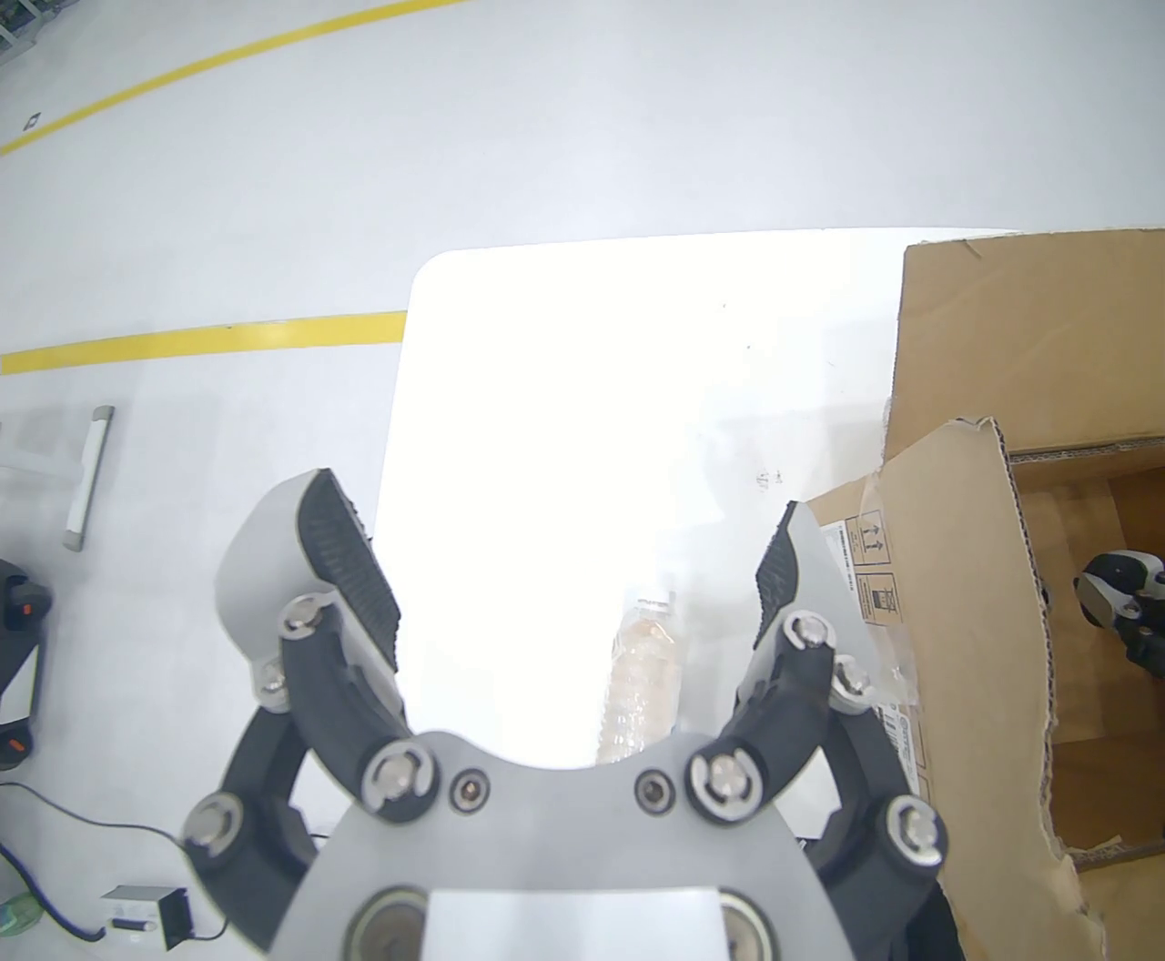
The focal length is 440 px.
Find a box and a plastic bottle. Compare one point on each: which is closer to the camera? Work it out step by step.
Box: pixel (1025, 431), depth: about 23.8 cm
Plastic bottle: pixel (641, 709), depth: about 36.4 cm
Depths: 23.8 < 36.4
Closer: box
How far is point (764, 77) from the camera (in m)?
1.271
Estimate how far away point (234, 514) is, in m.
1.212
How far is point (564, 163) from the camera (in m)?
1.308
